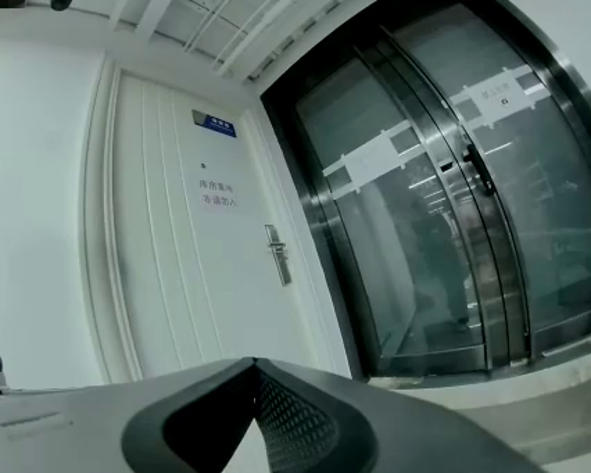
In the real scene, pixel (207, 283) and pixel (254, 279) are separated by 24 centimeters, point to point.
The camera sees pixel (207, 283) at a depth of 73 centimeters.
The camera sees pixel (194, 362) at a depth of 57 centimeters.
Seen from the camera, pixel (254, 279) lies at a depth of 91 centimeters.
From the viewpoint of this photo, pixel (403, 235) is 119 centimeters away.
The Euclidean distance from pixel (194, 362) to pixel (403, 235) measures 122 centimeters.
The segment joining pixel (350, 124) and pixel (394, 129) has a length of 30 centimeters.
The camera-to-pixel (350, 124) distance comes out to 134 centimeters.
